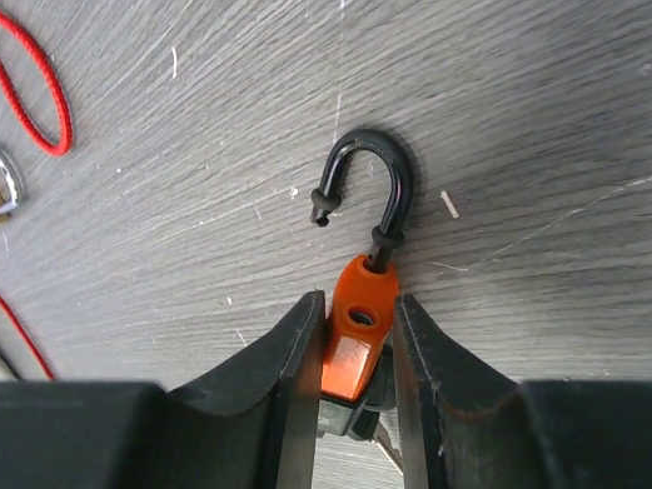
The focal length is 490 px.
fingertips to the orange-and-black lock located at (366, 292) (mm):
4
